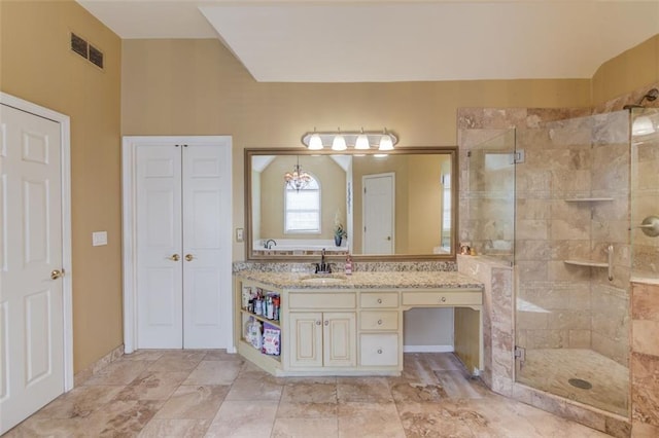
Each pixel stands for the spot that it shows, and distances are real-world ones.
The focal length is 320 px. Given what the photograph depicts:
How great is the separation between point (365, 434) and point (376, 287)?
3.34 ft

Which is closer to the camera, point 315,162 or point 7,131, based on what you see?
point 7,131

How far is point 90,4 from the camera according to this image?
259 centimetres

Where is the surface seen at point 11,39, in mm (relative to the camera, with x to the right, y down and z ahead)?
(-2040, -1154, 2055)

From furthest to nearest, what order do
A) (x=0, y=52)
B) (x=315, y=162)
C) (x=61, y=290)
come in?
(x=315, y=162)
(x=61, y=290)
(x=0, y=52)

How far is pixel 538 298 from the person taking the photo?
9.74 ft

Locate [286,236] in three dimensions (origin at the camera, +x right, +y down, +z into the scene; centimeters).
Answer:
(-42, 18, 317)

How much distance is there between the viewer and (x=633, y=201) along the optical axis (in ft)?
8.29

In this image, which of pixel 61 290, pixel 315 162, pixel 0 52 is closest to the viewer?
pixel 0 52

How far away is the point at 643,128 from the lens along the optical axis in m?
2.48

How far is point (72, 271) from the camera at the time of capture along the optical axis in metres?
2.50

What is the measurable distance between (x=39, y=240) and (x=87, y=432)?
1.31 meters

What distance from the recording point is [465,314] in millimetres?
2883

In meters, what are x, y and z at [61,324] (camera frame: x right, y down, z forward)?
(-2.02, 0.79, 2.41)

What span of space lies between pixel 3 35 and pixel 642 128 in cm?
451

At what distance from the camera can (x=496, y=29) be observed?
2.49 meters

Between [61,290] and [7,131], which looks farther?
[61,290]

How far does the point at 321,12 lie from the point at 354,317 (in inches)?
92.7

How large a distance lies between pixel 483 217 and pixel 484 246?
0.28 metres

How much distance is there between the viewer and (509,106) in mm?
3088

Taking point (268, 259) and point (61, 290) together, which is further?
point (268, 259)

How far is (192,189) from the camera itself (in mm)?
3221

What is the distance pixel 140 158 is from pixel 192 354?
6.57 feet
